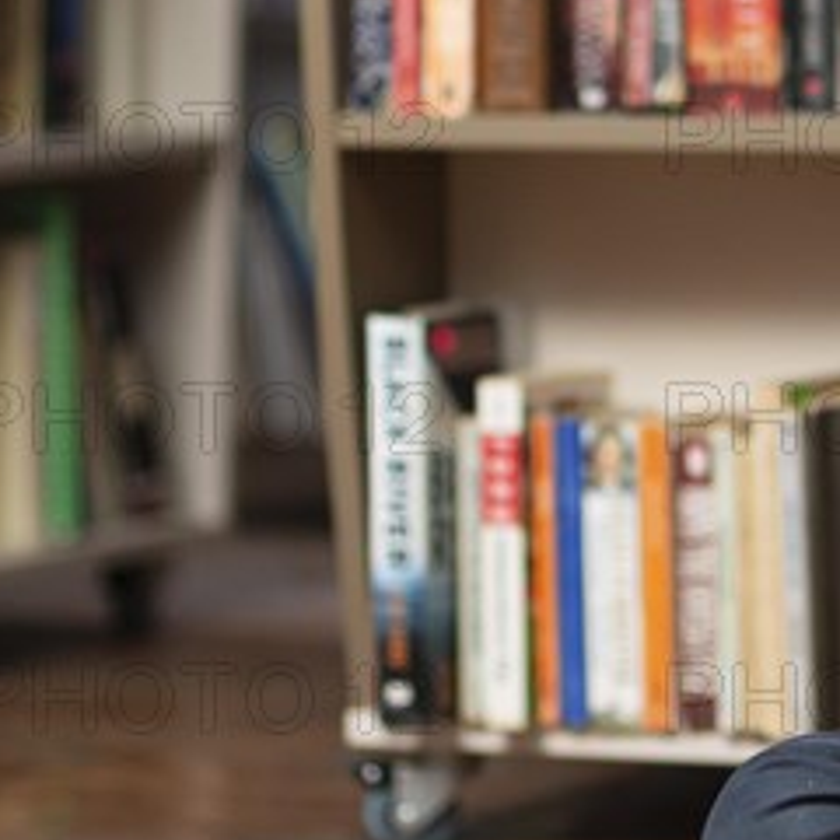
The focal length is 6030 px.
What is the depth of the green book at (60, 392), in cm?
417.0
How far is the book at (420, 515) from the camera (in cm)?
346.0
